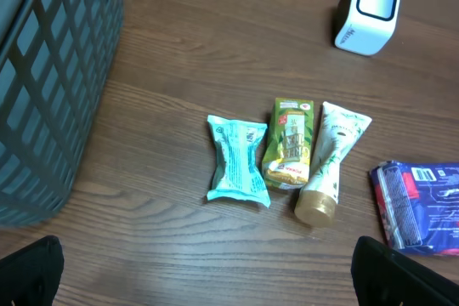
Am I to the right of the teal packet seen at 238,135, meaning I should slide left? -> nope
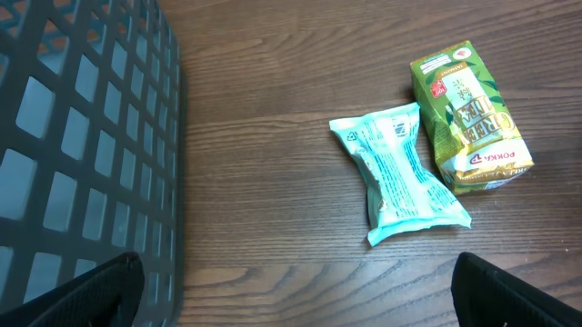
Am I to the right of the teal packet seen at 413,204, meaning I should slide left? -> nope
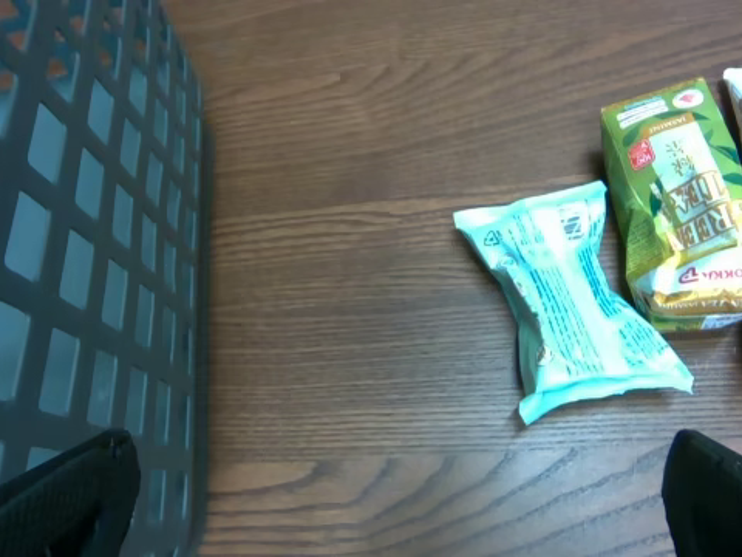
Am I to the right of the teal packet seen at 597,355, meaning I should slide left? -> nope
